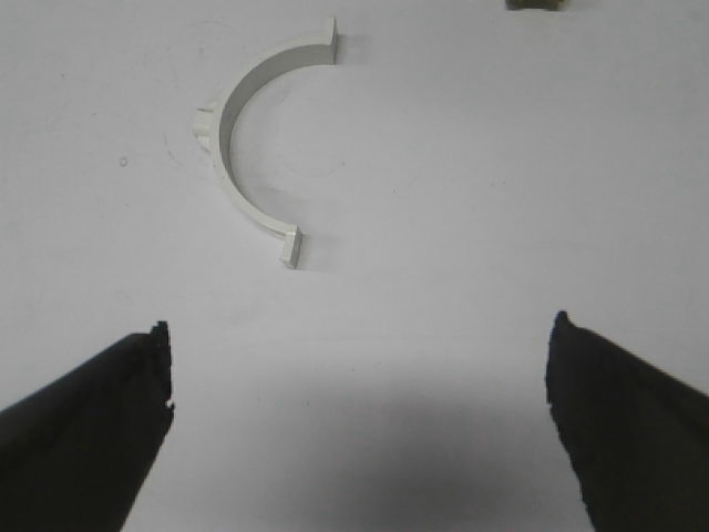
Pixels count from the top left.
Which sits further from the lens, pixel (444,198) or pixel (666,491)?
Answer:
pixel (444,198)
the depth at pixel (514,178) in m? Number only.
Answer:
0.316
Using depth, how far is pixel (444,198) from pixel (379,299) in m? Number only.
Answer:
0.070
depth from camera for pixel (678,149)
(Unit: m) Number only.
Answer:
0.314
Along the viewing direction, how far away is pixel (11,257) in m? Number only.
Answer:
0.318
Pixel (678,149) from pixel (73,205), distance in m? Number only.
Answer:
0.354
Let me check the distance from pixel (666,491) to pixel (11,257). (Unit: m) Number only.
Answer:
0.345
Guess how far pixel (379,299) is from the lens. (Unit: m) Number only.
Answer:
0.302
